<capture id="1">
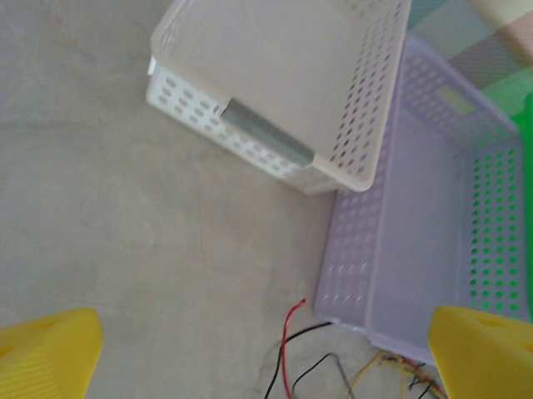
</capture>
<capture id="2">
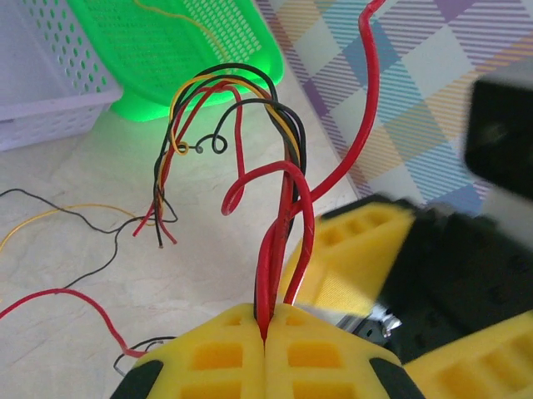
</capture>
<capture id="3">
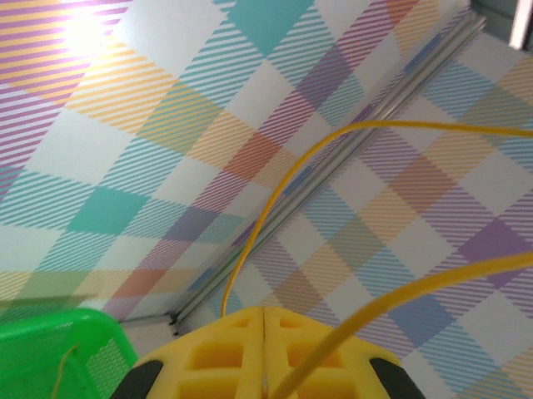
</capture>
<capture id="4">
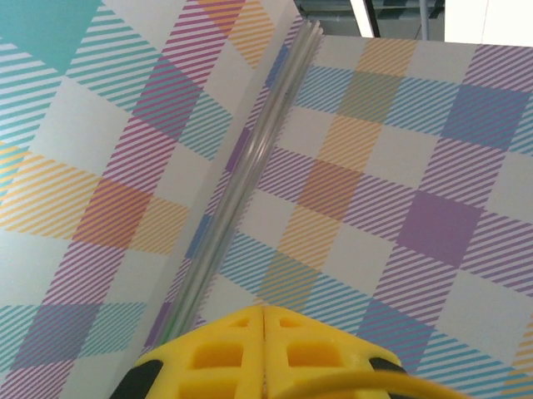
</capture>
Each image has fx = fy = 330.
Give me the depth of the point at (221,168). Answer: 58.6 cm
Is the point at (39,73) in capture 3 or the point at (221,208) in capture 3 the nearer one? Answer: The point at (39,73) in capture 3
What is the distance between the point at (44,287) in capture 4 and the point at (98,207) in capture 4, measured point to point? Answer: 11.6 cm
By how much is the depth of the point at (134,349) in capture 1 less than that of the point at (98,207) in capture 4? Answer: 17.4 cm
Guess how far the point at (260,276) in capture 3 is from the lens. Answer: 78.9 cm
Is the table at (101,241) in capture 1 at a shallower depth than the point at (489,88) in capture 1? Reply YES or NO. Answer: YES
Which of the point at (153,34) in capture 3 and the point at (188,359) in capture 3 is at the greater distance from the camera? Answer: The point at (153,34) in capture 3
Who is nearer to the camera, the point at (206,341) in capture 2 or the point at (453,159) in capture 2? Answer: The point at (206,341) in capture 2
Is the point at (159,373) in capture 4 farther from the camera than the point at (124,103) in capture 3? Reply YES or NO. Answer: NO
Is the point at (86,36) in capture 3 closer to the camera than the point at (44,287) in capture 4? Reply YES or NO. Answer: YES
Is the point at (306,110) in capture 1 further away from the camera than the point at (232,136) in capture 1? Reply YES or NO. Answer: YES
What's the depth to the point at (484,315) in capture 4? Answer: 41.5 cm
